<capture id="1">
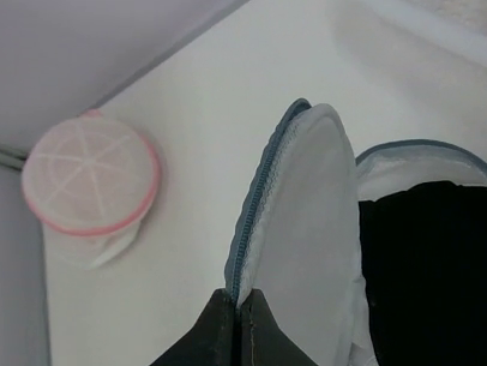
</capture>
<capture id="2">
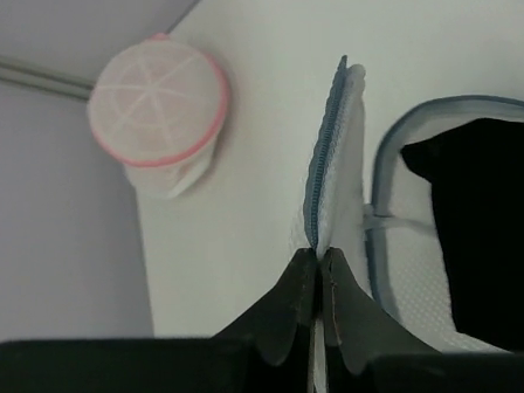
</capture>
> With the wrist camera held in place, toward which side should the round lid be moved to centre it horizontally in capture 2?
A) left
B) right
B) right
